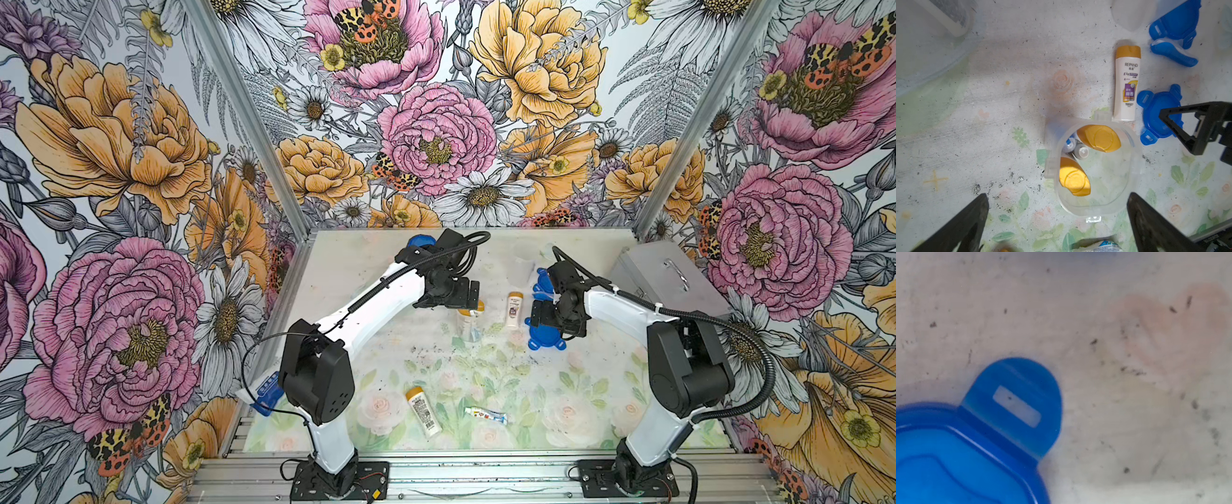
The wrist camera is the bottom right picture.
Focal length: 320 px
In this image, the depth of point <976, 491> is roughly 11.2 cm.
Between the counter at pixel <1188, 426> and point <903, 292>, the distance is 10.7 cm.
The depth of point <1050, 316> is 11.4 cm.
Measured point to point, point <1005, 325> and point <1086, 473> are 5.8 cm apart.
